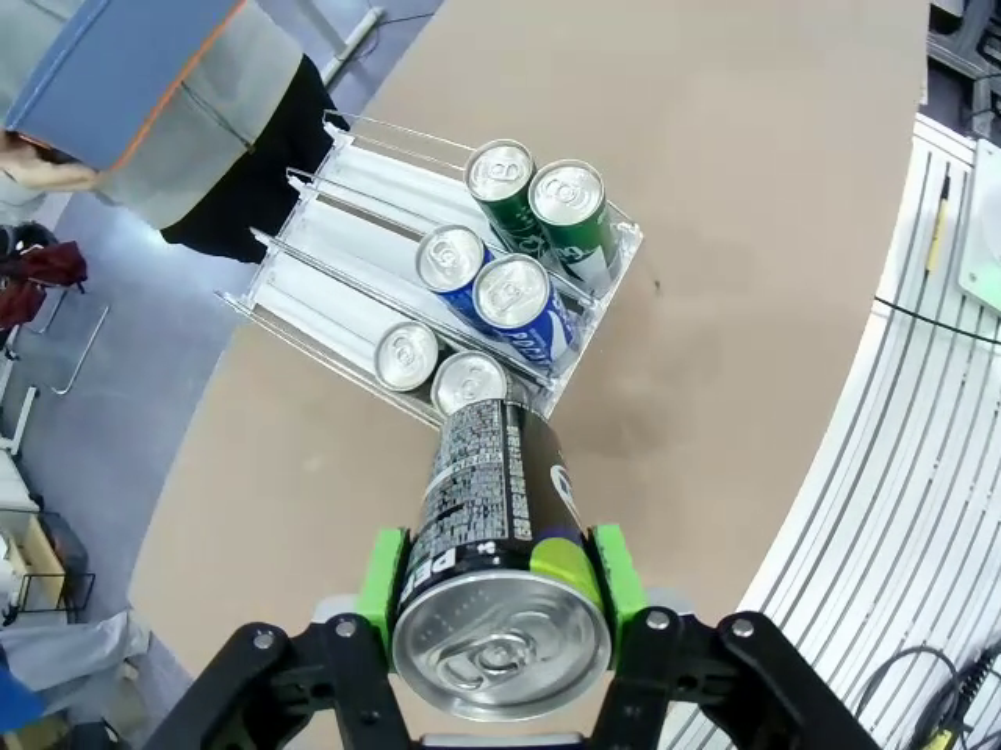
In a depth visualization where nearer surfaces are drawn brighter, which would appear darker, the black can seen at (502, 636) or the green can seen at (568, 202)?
the green can

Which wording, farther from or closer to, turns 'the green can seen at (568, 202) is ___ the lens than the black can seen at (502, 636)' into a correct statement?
farther from

